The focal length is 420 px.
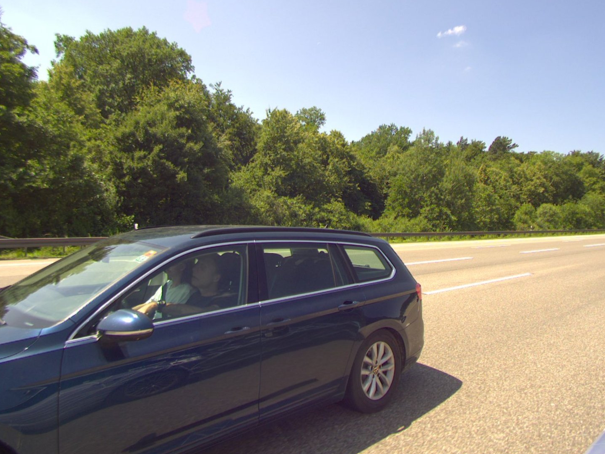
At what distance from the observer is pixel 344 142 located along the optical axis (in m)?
55.1

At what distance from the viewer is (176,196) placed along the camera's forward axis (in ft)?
83.0

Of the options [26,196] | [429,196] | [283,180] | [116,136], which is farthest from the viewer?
[429,196]

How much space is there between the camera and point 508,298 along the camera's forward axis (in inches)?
334

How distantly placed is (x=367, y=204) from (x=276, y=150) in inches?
823

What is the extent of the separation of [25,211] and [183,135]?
11007 mm

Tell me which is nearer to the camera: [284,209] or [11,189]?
[11,189]

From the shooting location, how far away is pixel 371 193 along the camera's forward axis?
60021 millimetres

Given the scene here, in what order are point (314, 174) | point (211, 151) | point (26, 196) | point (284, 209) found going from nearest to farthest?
point (26, 196) → point (211, 151) → point (284, 209) → point (314, 174)

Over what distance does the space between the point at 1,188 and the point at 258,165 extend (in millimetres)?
18688

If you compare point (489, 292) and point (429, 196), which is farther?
point (429, 196)

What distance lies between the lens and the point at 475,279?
11261 mm

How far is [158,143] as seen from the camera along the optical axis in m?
24.9

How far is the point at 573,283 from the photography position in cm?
1067

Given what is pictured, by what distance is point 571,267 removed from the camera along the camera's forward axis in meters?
14.9

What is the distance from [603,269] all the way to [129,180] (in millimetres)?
21779

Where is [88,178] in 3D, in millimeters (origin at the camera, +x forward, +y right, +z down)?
(24148, -12730, -2765)

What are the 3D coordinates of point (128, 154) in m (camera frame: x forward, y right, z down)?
(23.61, -10.08, -4.06)

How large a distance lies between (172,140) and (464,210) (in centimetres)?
3640

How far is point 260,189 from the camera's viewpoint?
3006cm

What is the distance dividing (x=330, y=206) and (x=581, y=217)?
6968 centimetres

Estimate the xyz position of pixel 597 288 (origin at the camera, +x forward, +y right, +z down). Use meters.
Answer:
(10.07, 6.88, 1.37)
